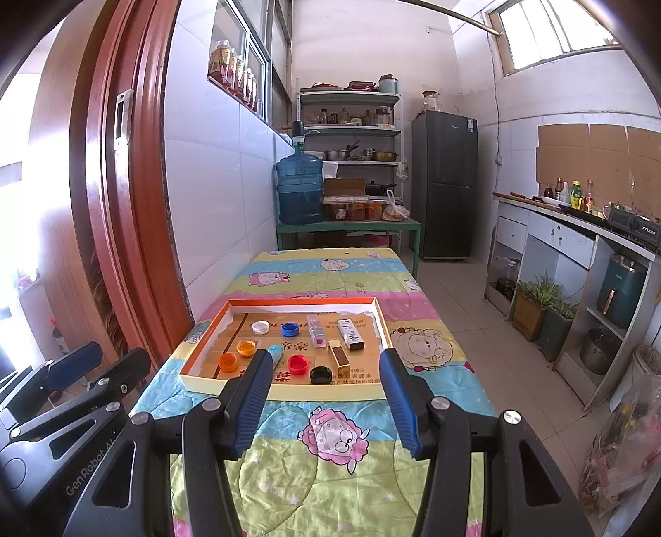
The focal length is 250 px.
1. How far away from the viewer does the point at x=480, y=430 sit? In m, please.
0.063
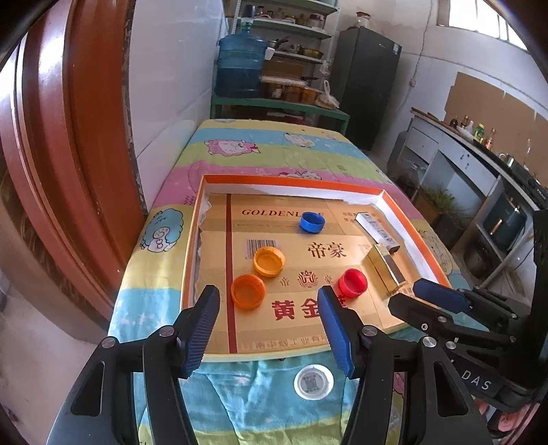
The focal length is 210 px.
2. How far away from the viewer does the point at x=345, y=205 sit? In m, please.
0.327
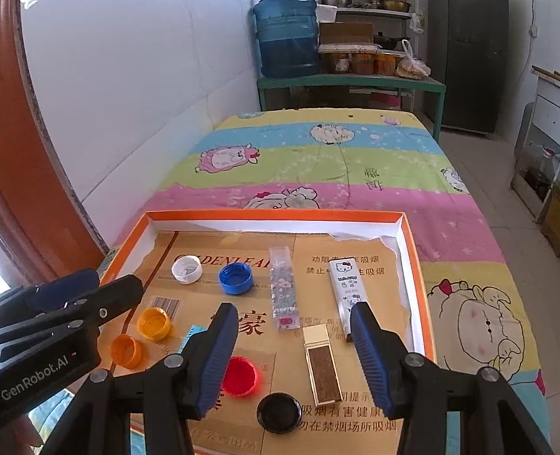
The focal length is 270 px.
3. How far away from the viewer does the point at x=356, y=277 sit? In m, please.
0.220
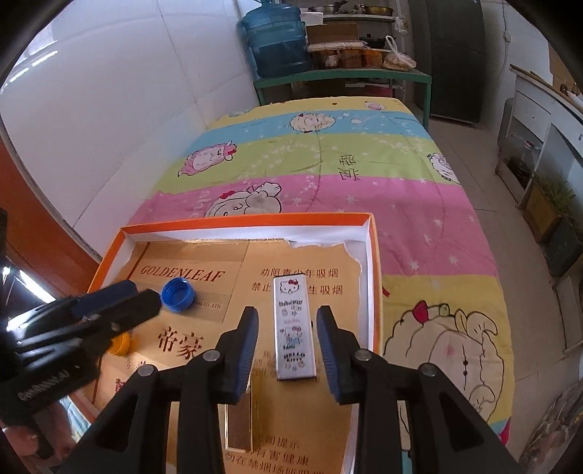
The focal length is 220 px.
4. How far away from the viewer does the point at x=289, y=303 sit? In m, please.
0.155
